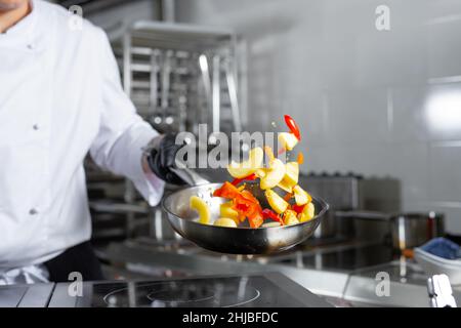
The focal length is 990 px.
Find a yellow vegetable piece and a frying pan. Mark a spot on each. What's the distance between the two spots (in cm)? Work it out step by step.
Yellow vegetable piece: at (247, 164), depth ≈ 166.4 cm
Frying pan: at (232, 234), depth ≈ 161.1 cm
Offset in the image plane ≈ 11.7 cm
Depth offset = 166.4 - 161.1 = 5.3 cm
Total distance = √(offset in the image plane² + depth offset²) = √(11.7² + 5.3²) = 12.8 cm
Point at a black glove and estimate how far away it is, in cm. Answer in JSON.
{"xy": [165, 160], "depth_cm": 193.0}
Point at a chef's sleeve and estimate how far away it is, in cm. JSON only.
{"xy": [121, 129], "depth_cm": 229.1}
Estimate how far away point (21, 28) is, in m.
2.115
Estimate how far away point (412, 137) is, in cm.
297.4
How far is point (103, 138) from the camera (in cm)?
232.0
